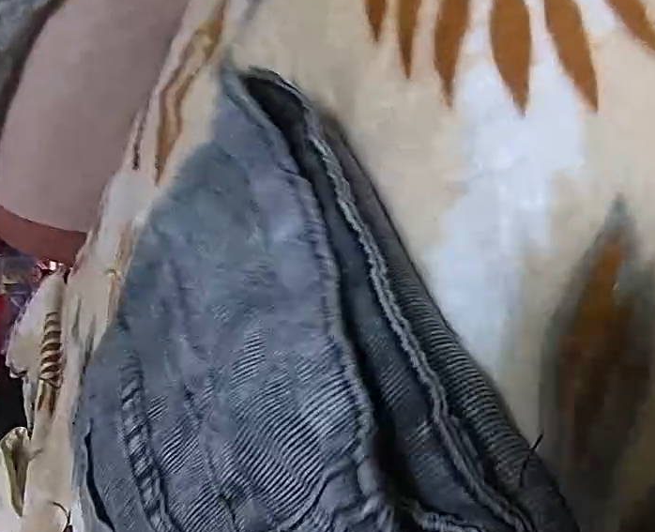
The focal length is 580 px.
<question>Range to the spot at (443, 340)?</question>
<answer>approximately 12.4 centimetres</answer>
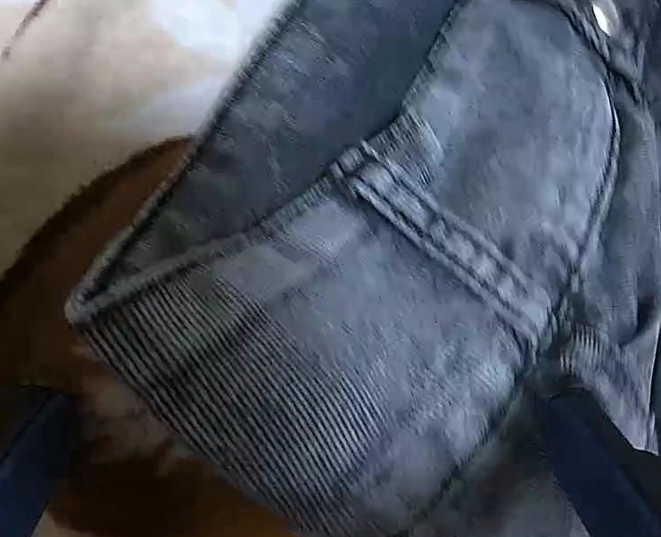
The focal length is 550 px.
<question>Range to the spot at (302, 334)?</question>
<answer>approximately 10.7 centimetres</answer>
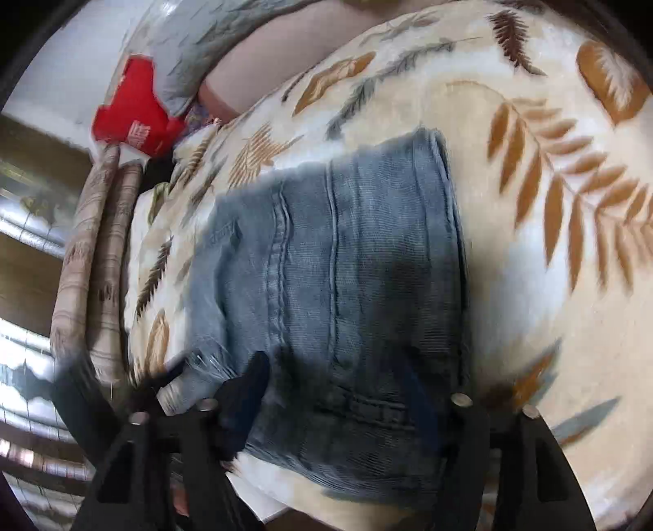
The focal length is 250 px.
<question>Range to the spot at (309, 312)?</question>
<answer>approximately 14.1 centimetres</answer>
